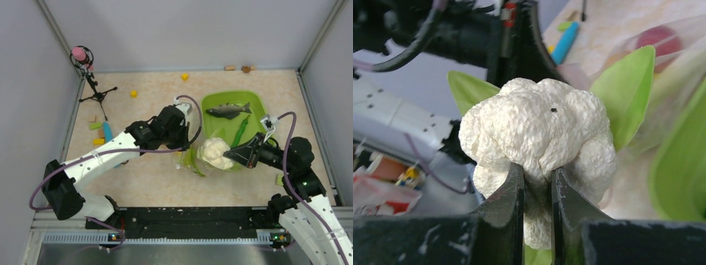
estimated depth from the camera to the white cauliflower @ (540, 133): 5 inches.
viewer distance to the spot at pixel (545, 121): 5 inches.
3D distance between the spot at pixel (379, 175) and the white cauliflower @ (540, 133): 37 inches.
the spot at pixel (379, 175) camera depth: 35 inches.
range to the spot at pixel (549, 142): 5 inches.
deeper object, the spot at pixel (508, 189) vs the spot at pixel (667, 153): The spot at pixel (667, 153).
